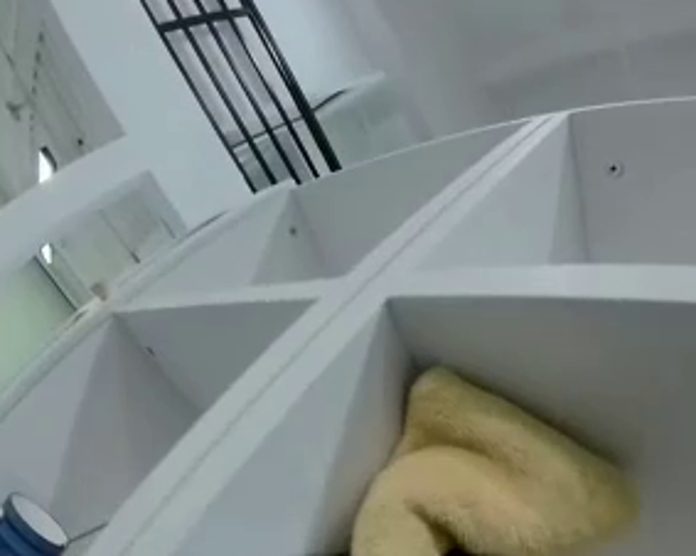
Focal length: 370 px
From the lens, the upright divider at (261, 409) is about 94 mm away.
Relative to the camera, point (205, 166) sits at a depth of 2163 mm.
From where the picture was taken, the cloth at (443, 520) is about 82 mm away.
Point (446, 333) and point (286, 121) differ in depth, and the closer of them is point (446, 333).
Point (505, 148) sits 251 mm from the camera.
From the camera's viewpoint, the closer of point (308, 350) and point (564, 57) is point (308, 350).
